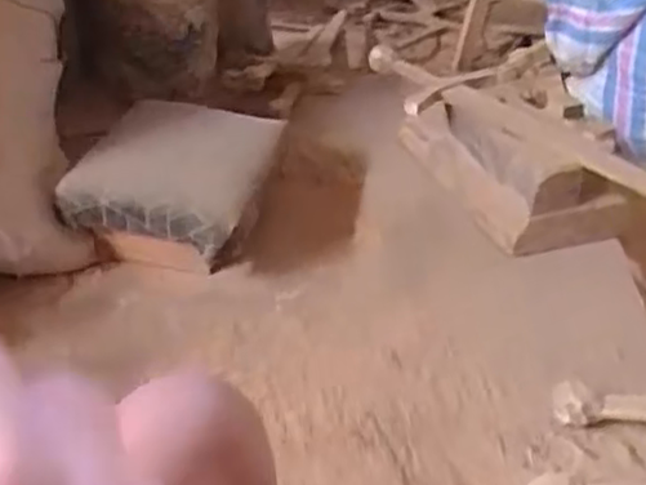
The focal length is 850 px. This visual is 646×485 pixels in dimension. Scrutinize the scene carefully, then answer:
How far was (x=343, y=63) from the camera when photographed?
7.859 feet

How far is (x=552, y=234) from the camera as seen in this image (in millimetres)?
1414

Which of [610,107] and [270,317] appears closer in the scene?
[270,317]

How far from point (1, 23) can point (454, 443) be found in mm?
868

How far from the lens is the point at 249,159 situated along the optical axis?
1.633 m

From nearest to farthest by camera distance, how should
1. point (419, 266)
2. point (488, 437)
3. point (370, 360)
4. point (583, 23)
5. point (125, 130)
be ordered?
point (488, 437) → point (370, 360) → point (419, 266) → point (125, 130) → point (583, 23)

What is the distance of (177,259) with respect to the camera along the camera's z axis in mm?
1441

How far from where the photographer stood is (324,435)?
1.098m

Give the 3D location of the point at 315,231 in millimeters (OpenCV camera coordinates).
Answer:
(-14, -21, 1541)

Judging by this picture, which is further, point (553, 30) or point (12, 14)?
point (553, 30)

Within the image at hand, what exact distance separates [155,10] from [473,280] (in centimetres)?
100.1

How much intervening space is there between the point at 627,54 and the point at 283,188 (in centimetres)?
77.9

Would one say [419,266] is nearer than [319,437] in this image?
No

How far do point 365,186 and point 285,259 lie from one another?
27.1cm

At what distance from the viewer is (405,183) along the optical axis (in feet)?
5.661

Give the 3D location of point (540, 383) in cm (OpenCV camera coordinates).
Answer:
(30.7, 19.8, 121.3)

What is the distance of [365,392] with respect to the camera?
1149 millimetres

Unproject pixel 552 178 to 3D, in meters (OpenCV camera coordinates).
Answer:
(0.384, -0.107, 1.410)

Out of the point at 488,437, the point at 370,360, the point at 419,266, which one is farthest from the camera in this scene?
the point at 419,266

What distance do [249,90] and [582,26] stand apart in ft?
2.461

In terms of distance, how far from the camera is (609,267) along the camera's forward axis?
1.348 metres

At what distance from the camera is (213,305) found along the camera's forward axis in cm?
143.0

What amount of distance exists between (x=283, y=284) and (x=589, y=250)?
0.508 m
